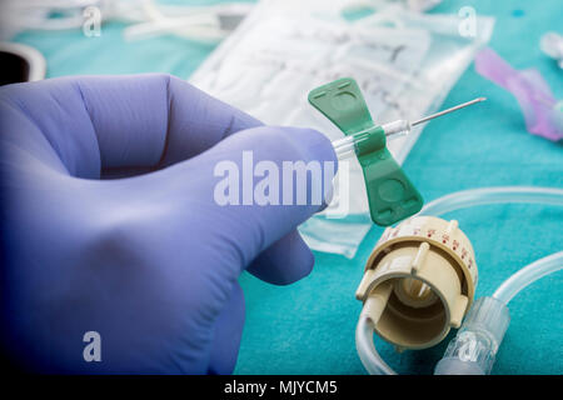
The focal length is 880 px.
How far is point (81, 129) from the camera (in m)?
0.20
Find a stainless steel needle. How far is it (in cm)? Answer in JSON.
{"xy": [447, 111], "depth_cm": 20.2}
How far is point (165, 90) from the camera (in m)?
0.20
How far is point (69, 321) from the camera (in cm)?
16.6
